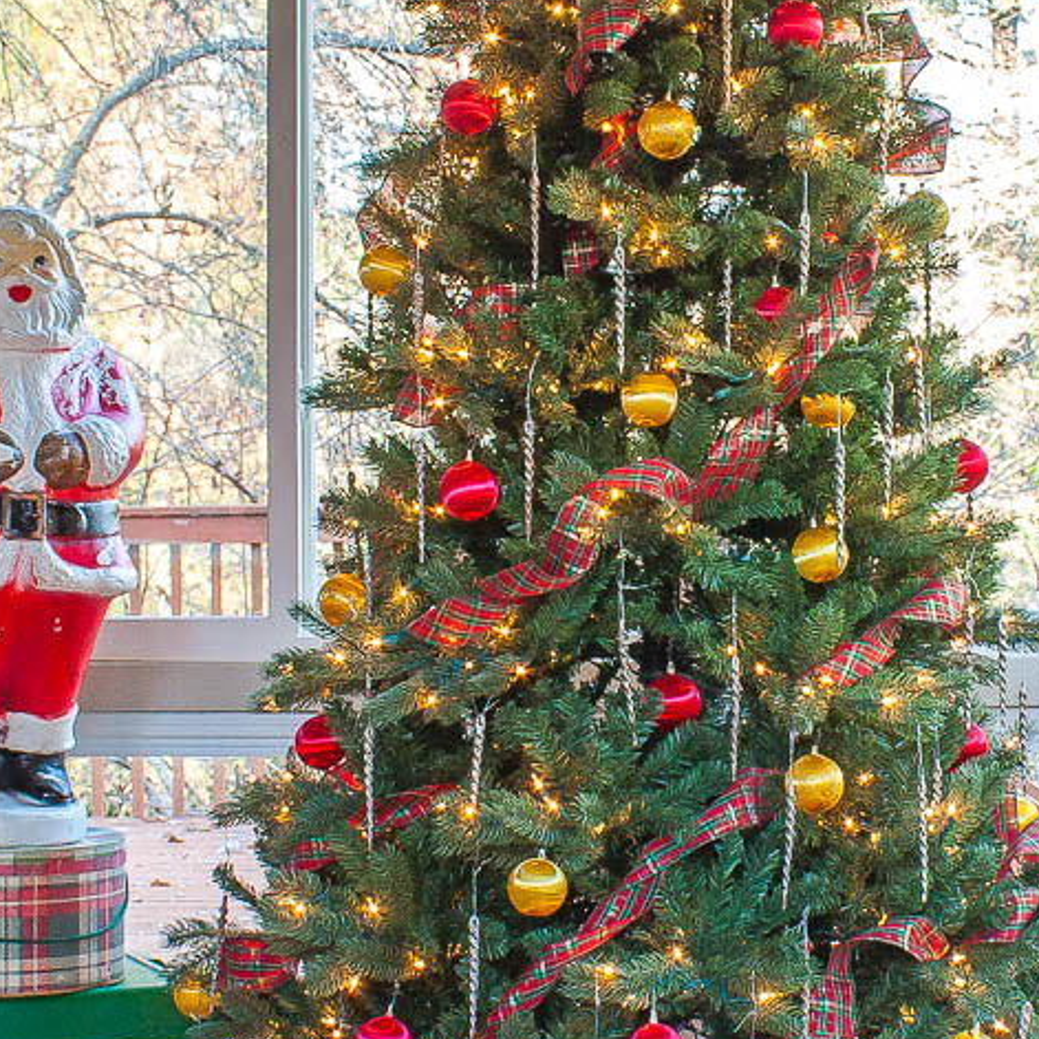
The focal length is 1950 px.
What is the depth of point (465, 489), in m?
2.172
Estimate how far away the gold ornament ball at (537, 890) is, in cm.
207.2
